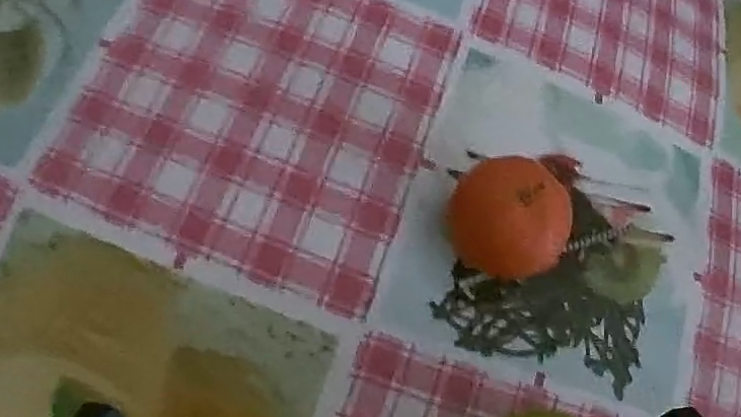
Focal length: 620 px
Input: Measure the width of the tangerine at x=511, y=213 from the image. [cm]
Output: Best guess: 4.0 cm.
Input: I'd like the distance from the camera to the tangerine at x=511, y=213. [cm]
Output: Approximately 18.4 cm.
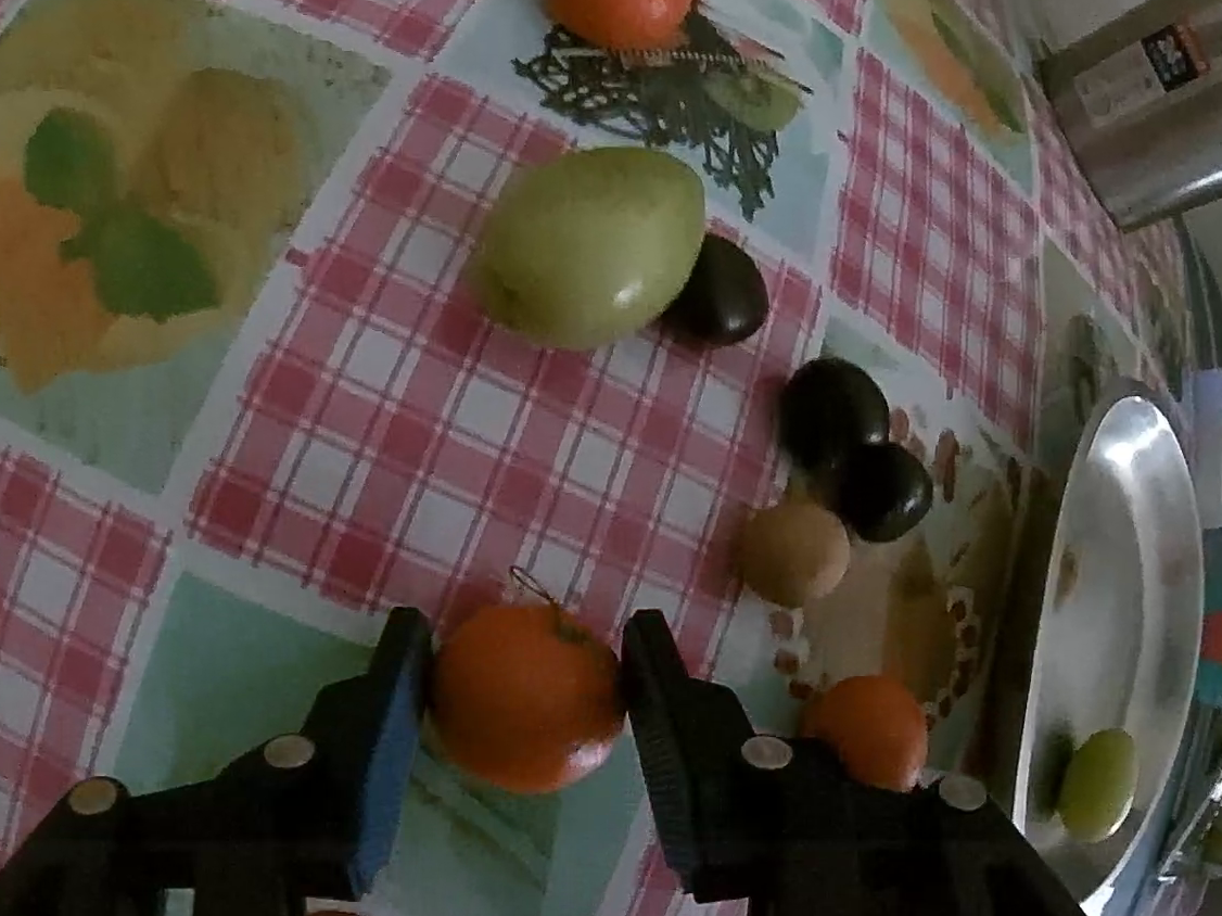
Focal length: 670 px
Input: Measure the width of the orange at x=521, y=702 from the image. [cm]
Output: Best guess: 3.3 cm.
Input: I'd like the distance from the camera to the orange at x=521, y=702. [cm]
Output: Approximately 10.4 cm.
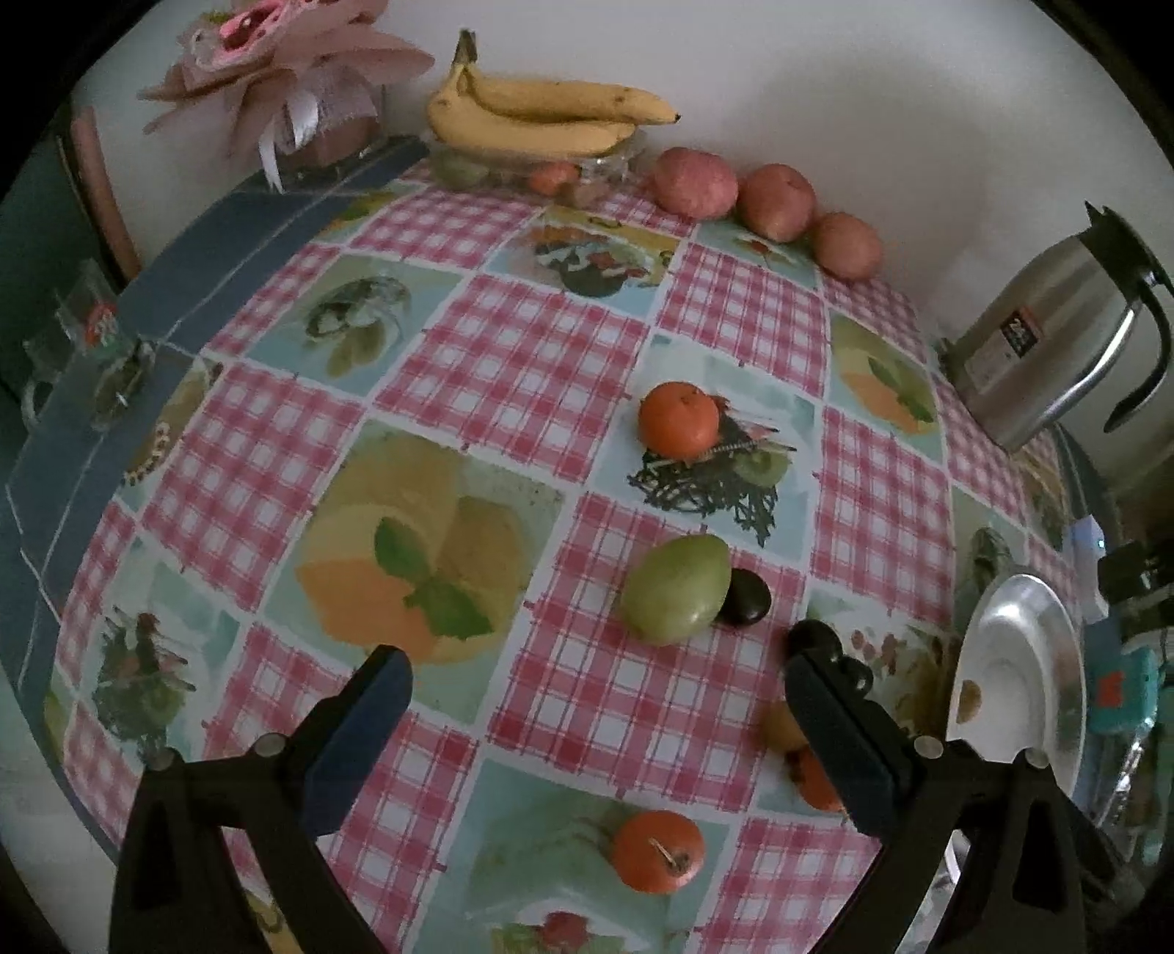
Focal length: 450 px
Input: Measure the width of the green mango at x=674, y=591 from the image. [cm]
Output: Best guess: 5.2 cm.
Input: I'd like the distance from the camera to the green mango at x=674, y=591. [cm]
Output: Approximately 16.6 cm.
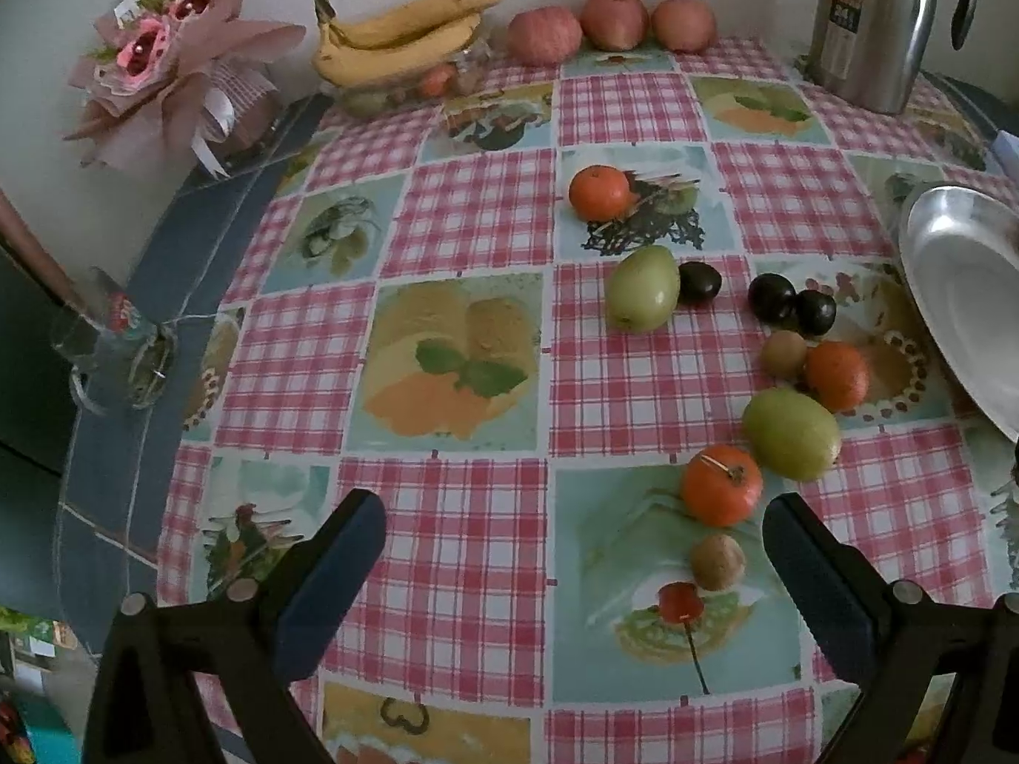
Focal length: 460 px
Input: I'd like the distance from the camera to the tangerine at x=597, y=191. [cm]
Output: Approximately 27.3 cm.
